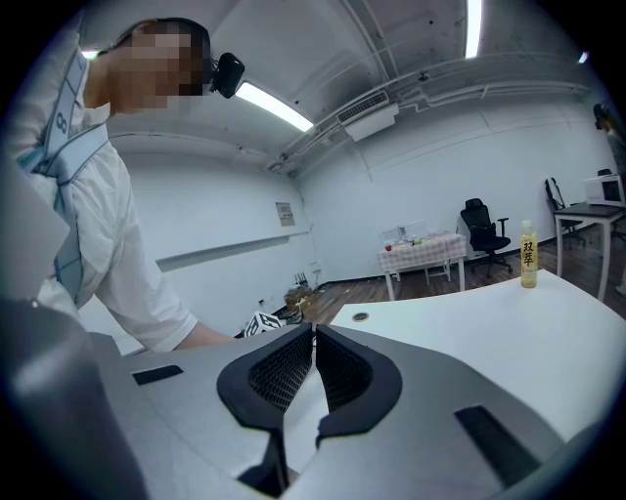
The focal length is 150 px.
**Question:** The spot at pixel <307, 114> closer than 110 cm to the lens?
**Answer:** No.

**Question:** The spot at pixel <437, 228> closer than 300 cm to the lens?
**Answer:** Yes.

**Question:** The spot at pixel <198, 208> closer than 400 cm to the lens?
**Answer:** Yes.

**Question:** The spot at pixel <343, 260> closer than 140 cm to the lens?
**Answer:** No.

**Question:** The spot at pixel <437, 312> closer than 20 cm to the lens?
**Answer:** No.

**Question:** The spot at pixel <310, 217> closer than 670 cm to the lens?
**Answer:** Yes.

